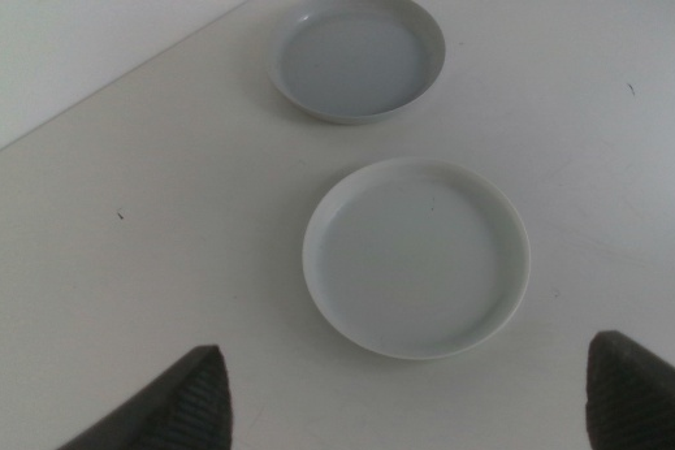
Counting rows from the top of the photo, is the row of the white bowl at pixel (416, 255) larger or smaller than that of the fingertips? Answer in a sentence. The row number is smaller for the white bowl at pixel (416, 255).
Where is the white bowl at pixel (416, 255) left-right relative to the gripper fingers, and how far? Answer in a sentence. That's 18 mm to the right.
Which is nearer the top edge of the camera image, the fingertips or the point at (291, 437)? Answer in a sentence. The fingertips are nearer the top of the camera image than the point at (291, 437).
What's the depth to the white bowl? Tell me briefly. About 508 mm.
